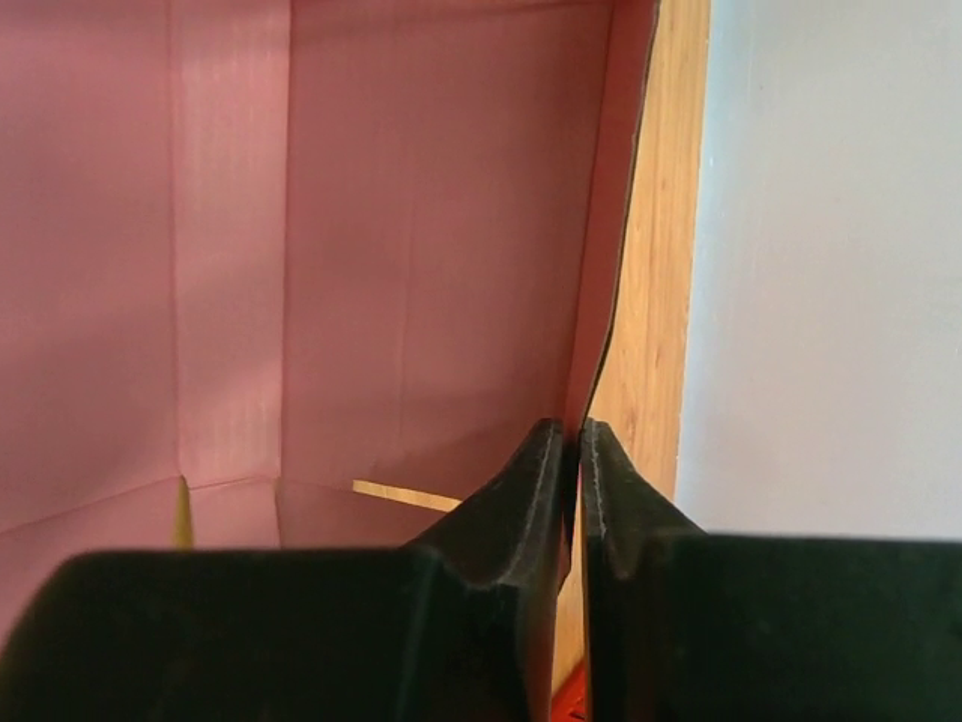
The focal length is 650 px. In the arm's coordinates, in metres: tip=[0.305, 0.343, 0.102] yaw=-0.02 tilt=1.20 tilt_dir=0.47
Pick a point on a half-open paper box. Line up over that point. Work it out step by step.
Half-open paper box: at (286, 194)
Where the gripper would land: (399, 402)
Error right in the picture ≈ 0.009 m (measured parallel to the ground, though from here the point appears left of the landing spot)
Error up in the picture ≈ 0.049 m
Picture right, in the arm's axes = (cos(yaw), sin(yaw)) = (cos(-0.02), sin(-0.02)) = (1.000, -0.020)
Picture up, in the arm's axes = (-sin(yaw), cos(yaw)) = (0.020, 1.000)
Move = error right * picture right + error up * picture up = 0.009 * (1.000, -0.020) + 0.049 * (0.020, 1.000) = (0.010, 0.049) m
Goal = tip + move = (0.305, 0.343) + (0.010, 0.049) = (0.315, 0.392) m
Length of the move = sqrt(0.010^2 + 0.049^2) = 0.050 m
Lined up before moving (within 0.02 m)? 0.050 >= 0.02, so no
